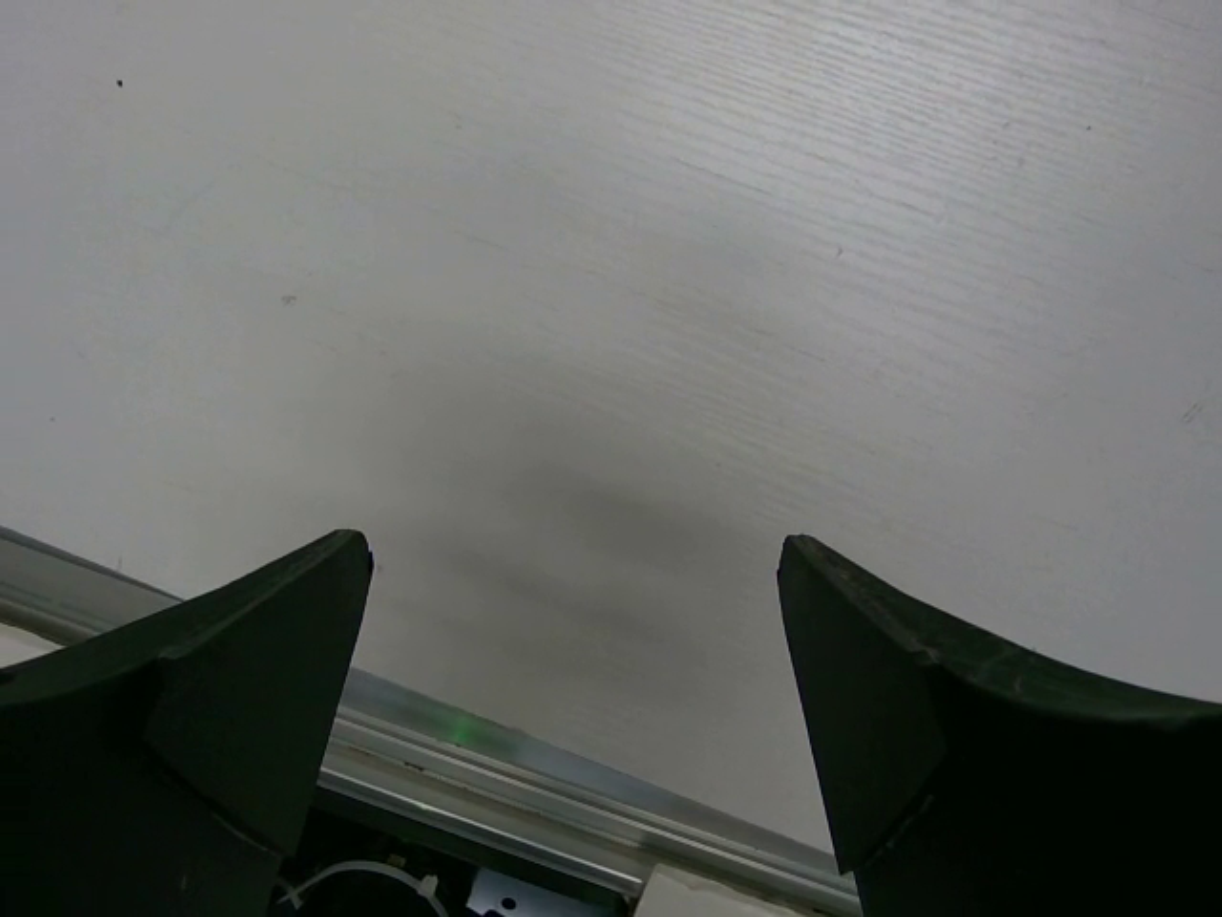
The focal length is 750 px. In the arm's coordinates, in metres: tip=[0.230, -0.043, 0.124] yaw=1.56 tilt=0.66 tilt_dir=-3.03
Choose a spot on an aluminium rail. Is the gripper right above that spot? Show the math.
Aluminium rail: at (556, 774)
Spot straight below the gripper: (615, 437)
Error right in the image ≈ -0.024 m
Error up in the image ≈ -0.148 m
Image right, in the arm's axes = (cos(yaw), sin(yaw)) = (cos(1.56), sin(1.56)) = (0.011, 1.000)
Image up, in the arm's axes = (-sin(yaw), cos(yaw)) = (-1.000, 0.011)
Move = error right × image right + error up × image up = -0.024 × (0.011, 1.000) + (-0.148) × (-1.000, 0.011) = (0.148, -0.026) m
Target = tip + move = (0.230, -0.043) + (0.148, -0.026) = (0.378, -0.069) m
Distance to move = √(0.148² + (-0.026)²) = 0.150 m
Lined up (within 0.02 m)? 0.150 ≥ 0.02, so no
